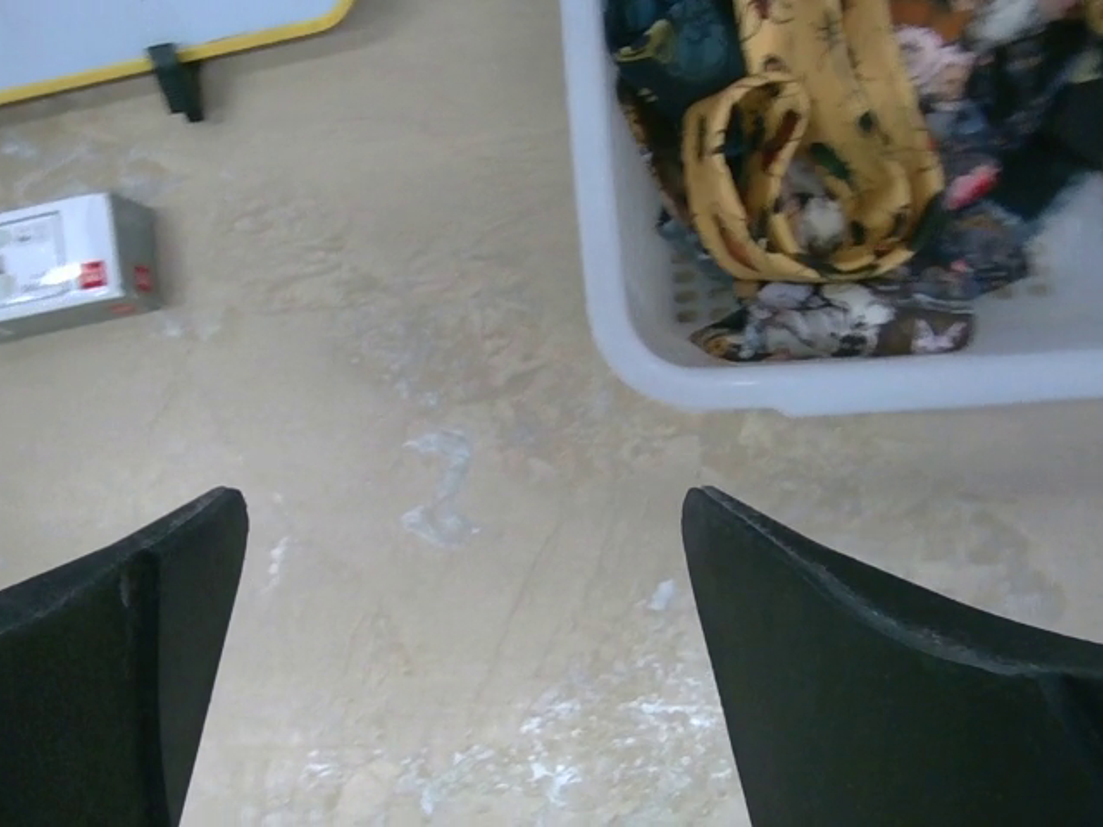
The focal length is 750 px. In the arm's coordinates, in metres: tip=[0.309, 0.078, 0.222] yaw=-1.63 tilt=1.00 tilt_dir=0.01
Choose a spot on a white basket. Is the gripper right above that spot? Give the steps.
White basket: at (760, 388)
Where the gripper would land: (518, 500)
Offset right in the picture: about 0.087 m
Offset up in the picture: about 0.036 m
Picture right, in the arm's axes = (cos(yaw), sin(yaw)) = (cos(-1.63), sin(-1.63)) = (-0.059, -0.998)
Picture up, in the arm's axes = (-sin(yaw), cos(yaw)) = (0.998, -0.059)
Move = offset right * picture right + offset up * picture up = 0.087 * (-0.059, -0.998) + 0.036 * (0.998, -0.059) = (0.031, -0.089) m
New position = tip + move = (0.309, 0.078) + (0.031, -0.089) = (0.340, -0.011) m
Length of the move = sqrt(0.031^2 + (-0.089)^2) = 0.094 m
Lined up (within 0.02 m)? 0.094 >= 0.02, so no
